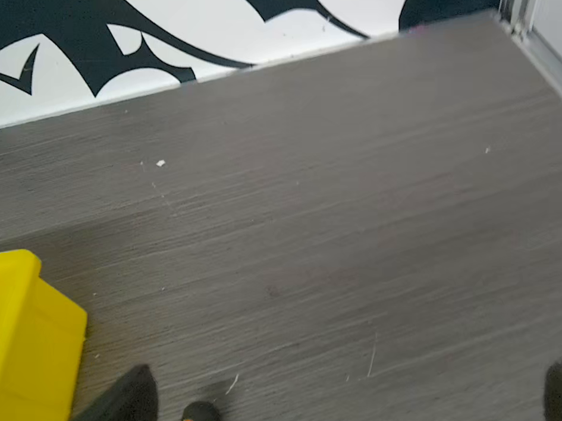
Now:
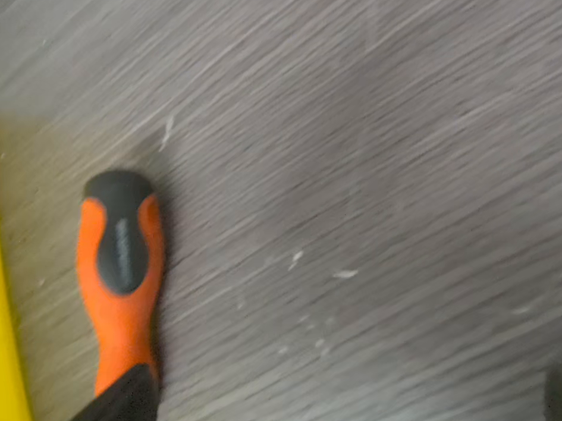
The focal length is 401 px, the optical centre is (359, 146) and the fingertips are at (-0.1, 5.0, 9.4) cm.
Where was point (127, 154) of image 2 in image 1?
[200, 388]
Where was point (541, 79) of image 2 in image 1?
out of view
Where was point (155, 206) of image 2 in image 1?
out of view
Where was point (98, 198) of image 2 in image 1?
[194, 420]
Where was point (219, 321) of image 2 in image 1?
out of view
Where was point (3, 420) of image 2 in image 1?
out of view
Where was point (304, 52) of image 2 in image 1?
[332, 364]
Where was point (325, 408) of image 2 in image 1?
out of view
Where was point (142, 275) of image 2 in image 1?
out of view
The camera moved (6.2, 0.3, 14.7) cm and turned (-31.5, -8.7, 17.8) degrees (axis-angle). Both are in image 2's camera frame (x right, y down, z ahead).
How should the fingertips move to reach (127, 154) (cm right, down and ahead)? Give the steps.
In image 1: (200, 388)
Lens distortion: small
Corrected for the turn = (200, 388) rotated by (31.5, 8.7, -17.8) degrees = (321, 163)
Parallax in x = 321 - 127 = 194 px
Pixels from centre = 321 - 359 = -38 px
Depth = (focal length × move right - pixels from centre × move ahead) / parallax = (401 × 6.2 - (-38) × 14.7) / 194 = (2486.2 - (-558.6)) / 194 = 3044.8 / 194 = 15.7 cm
Right of the camera = (x - centre x) × depth / focal length = (127 - 359) × 15.7 / 401 = -9.1 cm
Down from the camera = (y - centre y) × depth / focal length = (154 - 146) × 15.7 / 401 = 0.3 cm
From the fingertips = (right, down, depth) - fingertips = (-9.1, 0.3, 15.7) - (-0.1, 5.0, 9.4) = (-9.0, -4.7, 6.3) cm
Is that point where the fingertips would close? no
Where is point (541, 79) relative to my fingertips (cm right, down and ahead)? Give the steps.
In image 1: out of view, so can't triangulate
Depth ≈ 11.2 cm
Right of the camera = (x - centre x) × depth / focal length = (541 - 359) × 11.2 / 401 = 5.1 cm
Down from the camera = (y - centre y) × depth / focal length = (79 - 146) × 11.2 / 401 = -1.9 cm
From the fingertips = (right, down, depth) - fingertips = (5.1, -1.9, 11.2) - (-0.1, 5.0, 9.4) = (5.2, -6.9, 1.8) cm
Is that point where the fingertips would close? no
